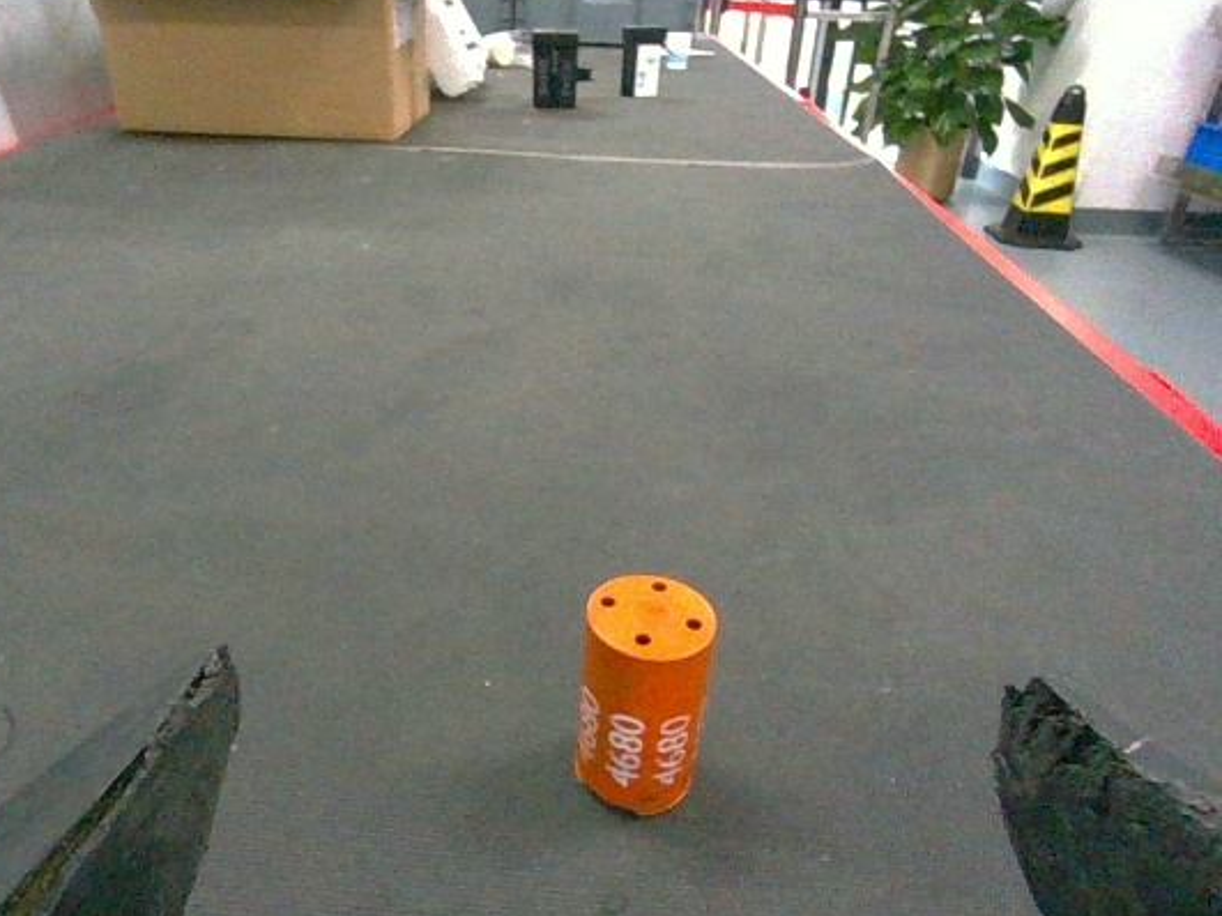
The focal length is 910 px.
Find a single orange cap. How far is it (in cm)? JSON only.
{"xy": [645, 693], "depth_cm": 30.8}
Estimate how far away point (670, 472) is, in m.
0.562
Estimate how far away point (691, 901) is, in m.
0.309
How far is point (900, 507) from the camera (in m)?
0.534
